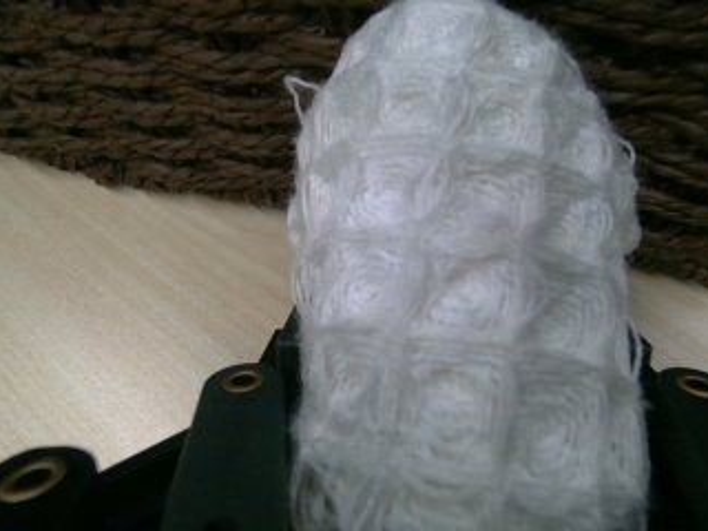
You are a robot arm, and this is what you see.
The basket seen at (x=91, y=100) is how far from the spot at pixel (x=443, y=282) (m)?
0.103 meters

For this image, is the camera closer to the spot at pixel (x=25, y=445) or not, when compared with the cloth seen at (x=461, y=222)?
nope

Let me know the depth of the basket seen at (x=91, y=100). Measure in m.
0.120 meters

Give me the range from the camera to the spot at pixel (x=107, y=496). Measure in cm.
6.6 centimeters

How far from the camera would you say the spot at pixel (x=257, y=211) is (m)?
0.149 meters

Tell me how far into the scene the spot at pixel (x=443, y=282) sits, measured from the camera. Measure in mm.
62 millimeters

